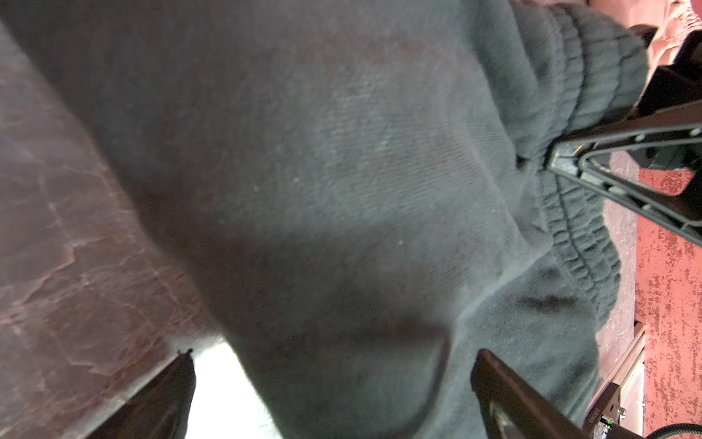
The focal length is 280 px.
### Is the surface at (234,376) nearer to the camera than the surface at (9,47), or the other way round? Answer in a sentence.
Looking at the surface at (9,47) and the surface at (234,376), what sits nearer the lens is the surface at (9,47).

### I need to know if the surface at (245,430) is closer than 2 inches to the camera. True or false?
false

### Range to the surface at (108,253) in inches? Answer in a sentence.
The distance from the camera to the surface at (108,253) is 3.5 inches.

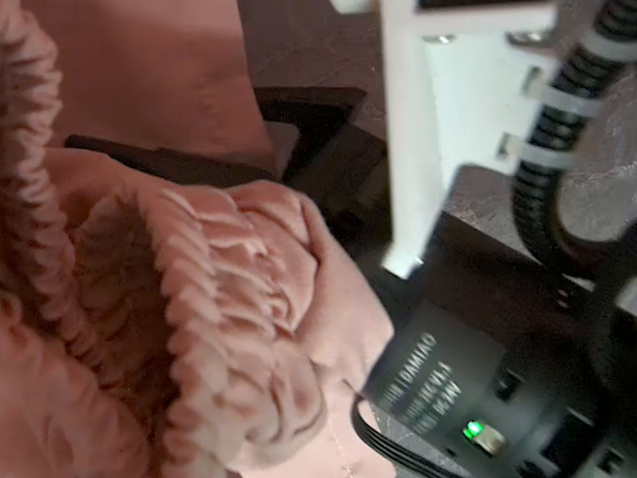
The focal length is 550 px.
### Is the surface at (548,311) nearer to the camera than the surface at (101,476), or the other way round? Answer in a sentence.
Looking at the surface at (101,476) and the surface at (548,311), what sits nearer the lens is the surface at (101,476).

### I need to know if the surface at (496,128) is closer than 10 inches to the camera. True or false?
true

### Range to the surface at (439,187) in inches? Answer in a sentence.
The distance from the camera to the surface at (439,187) is 6.1 inches.

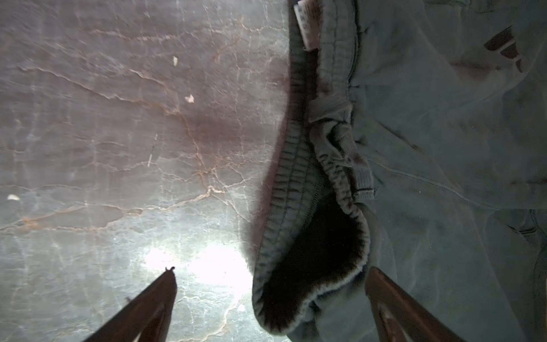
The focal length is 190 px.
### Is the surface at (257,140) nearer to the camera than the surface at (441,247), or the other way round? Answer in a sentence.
Looking at the surface at (441,247) and the surface at (257,140), what sits nearer the lens is the surface at (257,140).

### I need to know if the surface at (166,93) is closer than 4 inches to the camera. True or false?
false

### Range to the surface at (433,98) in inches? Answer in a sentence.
The distance from the camera to the surface at (433,98) is 7.9 inches.

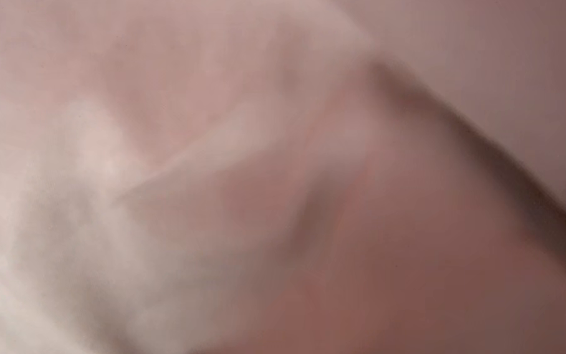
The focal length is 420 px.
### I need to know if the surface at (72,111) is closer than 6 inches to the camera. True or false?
true

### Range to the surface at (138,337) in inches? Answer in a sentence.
The distance from the camera to the surface at (138,337) is 3.7 inches.

